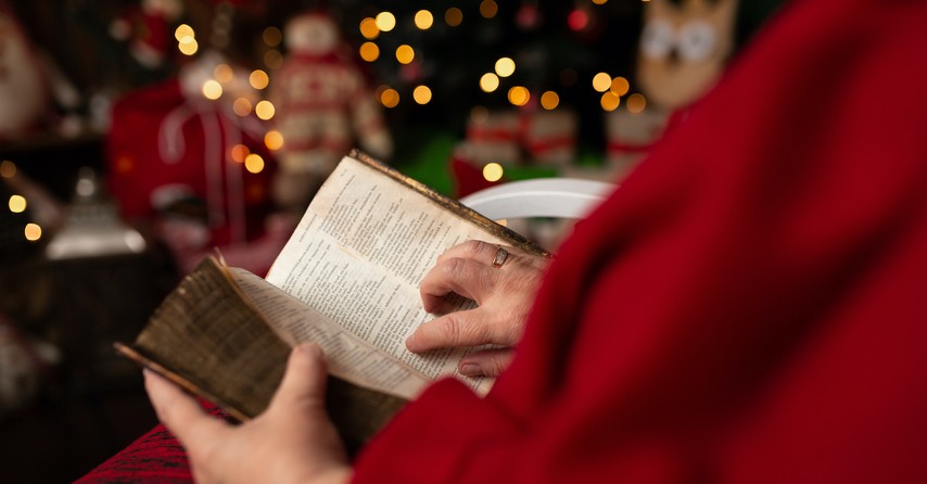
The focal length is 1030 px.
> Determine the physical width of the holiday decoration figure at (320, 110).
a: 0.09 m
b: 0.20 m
b
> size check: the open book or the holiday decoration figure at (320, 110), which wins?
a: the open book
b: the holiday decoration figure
b
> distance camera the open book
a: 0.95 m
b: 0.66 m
b
